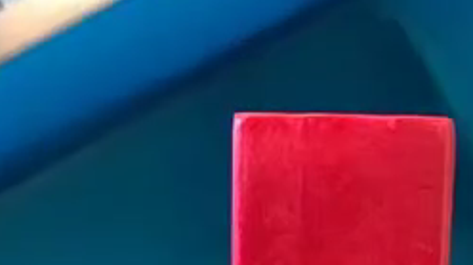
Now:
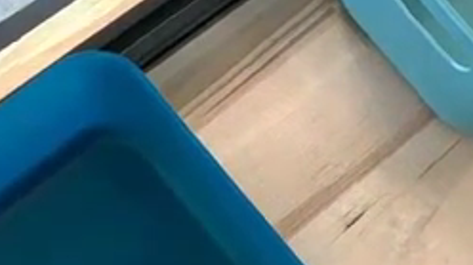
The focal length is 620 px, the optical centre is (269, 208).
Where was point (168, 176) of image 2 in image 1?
[435, 60]
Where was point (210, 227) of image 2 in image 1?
out of view
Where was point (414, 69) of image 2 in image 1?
out of view
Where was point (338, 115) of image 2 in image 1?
out of view
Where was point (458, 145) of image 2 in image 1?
out of view
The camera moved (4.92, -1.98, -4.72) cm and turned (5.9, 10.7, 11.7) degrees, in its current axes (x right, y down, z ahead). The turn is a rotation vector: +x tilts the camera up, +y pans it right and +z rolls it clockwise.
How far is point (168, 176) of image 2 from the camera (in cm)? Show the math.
Same point in image 1: (435, 60)
Lens distortion: small
Without the rotation = (435, 60) rotated by (-5.9, -10.7, -11.7) degrees = (289, 111)
Shift in x = 289 - 168 = 121 px
Pixels from centre = 289 - 269 = 20 px
Depth = (focal length * move right - pixels from centre * move ahead) / shift = (620 * 4.92 - 20 * (-4.72)) / 121 = (3050.4 - (-94.4)) / 121 = 3144.8 / 121 = 26.0 cm
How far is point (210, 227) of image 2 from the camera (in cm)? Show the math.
Same point in image 1: out of view, so can't triangulate
Depth: about 25.8 cm
